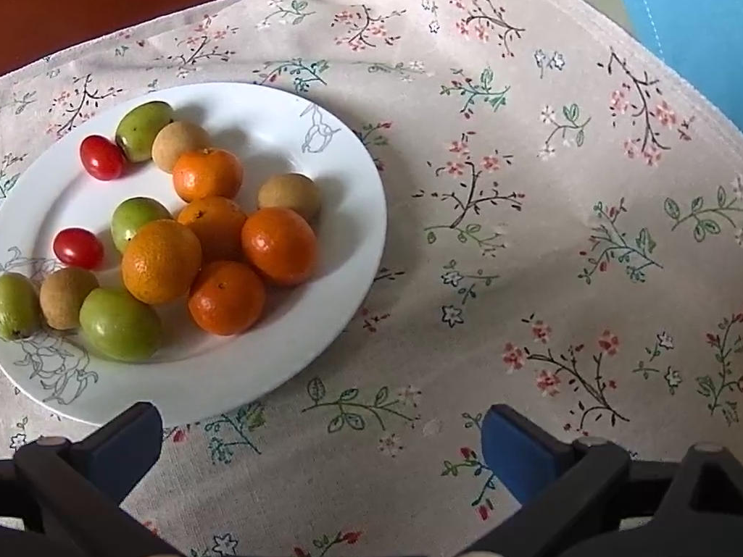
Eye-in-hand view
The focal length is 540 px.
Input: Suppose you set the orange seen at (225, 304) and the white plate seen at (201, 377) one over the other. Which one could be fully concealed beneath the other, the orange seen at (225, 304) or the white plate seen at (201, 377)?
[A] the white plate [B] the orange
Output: [B] the orange
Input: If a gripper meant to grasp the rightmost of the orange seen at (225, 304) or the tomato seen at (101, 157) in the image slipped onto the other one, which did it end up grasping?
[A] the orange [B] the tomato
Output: [B] the tomato
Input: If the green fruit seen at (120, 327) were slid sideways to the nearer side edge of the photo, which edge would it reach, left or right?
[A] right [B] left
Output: [B] left
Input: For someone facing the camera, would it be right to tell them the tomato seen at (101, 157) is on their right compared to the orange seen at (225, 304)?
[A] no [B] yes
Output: [B] yes
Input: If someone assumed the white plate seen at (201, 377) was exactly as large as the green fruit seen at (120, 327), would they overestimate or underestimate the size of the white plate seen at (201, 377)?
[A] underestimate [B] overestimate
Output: [A] underestimate
